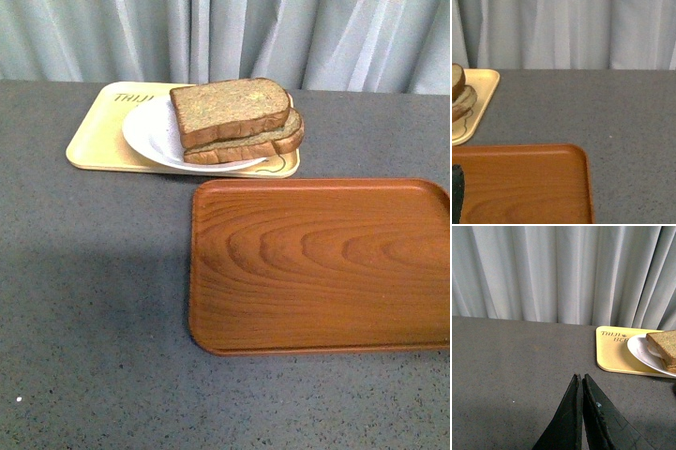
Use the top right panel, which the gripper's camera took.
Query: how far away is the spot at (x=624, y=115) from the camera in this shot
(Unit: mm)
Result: Around 536mm.
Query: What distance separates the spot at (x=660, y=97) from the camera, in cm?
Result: Roughly 58.3cm.
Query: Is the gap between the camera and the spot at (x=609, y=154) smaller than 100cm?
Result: yep
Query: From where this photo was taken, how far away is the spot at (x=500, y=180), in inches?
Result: Its depth is about 16.5in.
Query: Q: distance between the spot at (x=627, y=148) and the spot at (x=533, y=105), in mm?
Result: ~190mm
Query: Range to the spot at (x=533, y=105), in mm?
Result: It's 569mm away.
